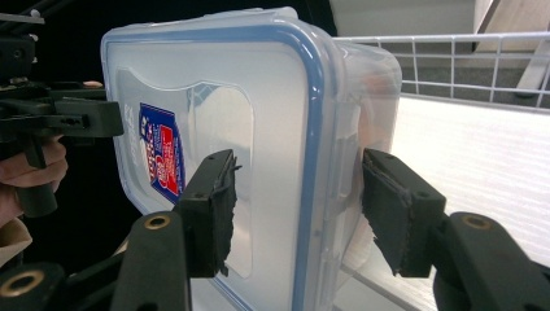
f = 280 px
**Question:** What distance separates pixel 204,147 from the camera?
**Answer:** 14.2 centimeters

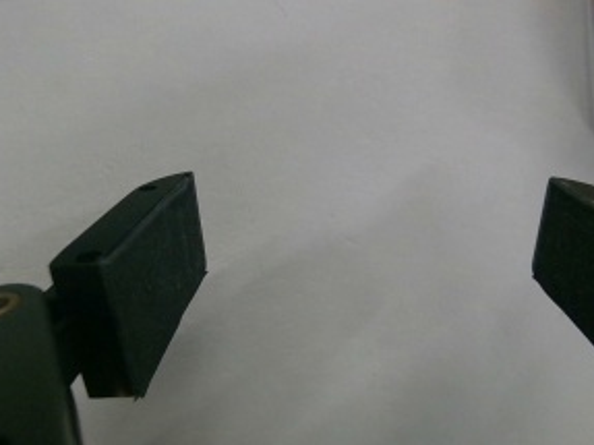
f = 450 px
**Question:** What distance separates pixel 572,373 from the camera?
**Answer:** 12.5 centimeters

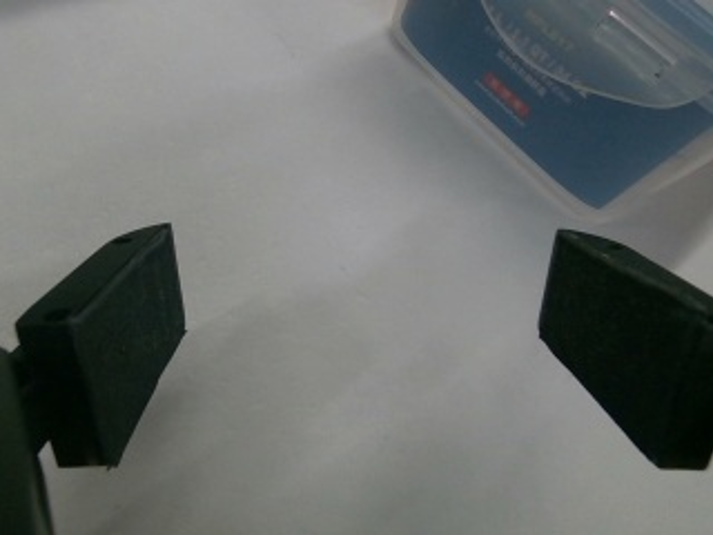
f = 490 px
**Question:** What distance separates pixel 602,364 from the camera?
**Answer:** 9.1 centimeters

